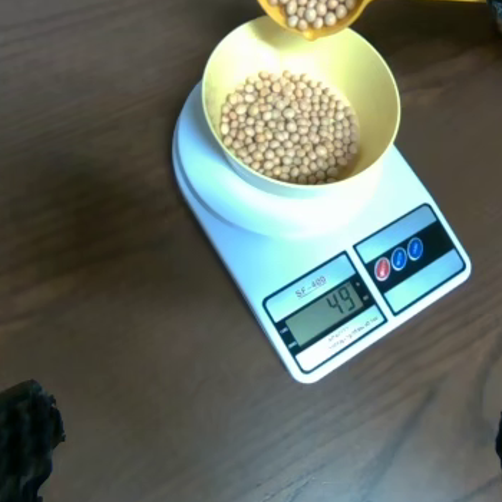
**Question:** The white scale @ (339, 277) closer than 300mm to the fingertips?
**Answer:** Yes

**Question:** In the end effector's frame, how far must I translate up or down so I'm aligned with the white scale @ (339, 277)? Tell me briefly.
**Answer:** Go 81mm down.

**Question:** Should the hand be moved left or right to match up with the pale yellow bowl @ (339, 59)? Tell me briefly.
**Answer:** From what I can see, right.

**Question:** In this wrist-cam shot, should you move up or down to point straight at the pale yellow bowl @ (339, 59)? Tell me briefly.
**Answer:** Direction: up.

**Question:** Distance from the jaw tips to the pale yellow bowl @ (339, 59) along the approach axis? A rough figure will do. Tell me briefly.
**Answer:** Approx. 261mm.

